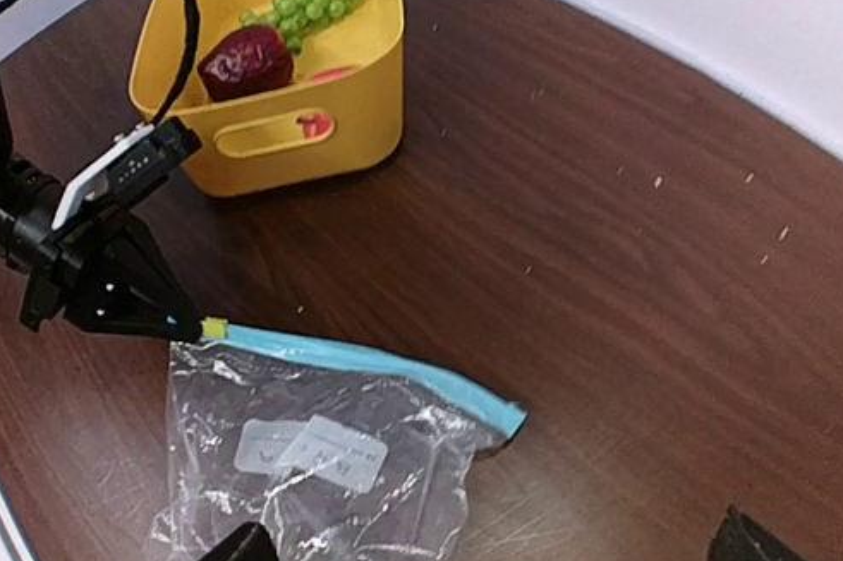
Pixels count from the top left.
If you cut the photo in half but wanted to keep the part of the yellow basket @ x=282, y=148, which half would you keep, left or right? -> left
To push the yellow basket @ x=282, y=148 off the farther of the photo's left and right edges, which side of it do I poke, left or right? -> left
